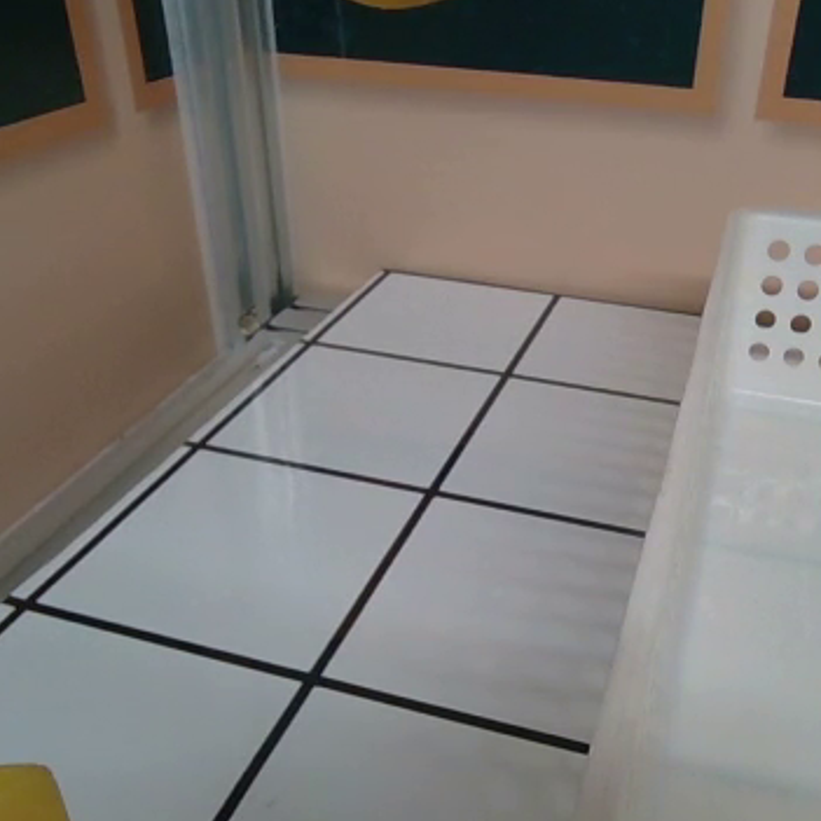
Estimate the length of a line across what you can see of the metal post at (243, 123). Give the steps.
Actual span ≈ 5.0 cm
Opposite edges: (183, 133), (276, 119)
Apparent span = √((276 - 183)² + (133 - 119)²) = 94 px
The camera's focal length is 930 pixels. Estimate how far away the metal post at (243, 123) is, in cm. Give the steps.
Depth = focal length × actual span / apparent span = 930 × 5.0 / 94 = 49.5 cm
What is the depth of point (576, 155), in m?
0.468
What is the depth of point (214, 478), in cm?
35.0
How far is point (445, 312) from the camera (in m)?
0.482
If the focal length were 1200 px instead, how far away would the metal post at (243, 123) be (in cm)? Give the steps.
Depth = focal length × actual span / apparent span = 1200 × 5.0 / 94 = 63.8 cm
